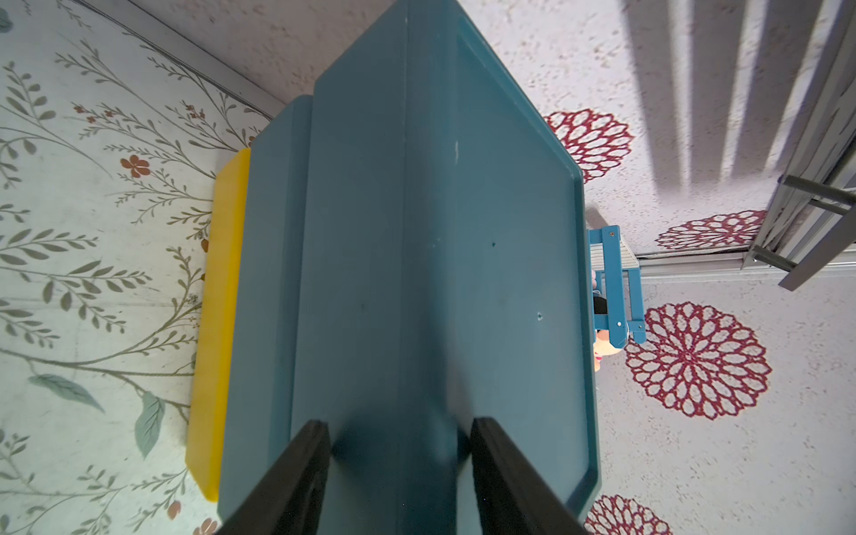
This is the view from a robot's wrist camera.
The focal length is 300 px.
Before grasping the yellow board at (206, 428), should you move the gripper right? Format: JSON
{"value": false}
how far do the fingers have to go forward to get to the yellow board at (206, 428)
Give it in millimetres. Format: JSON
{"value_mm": 55}
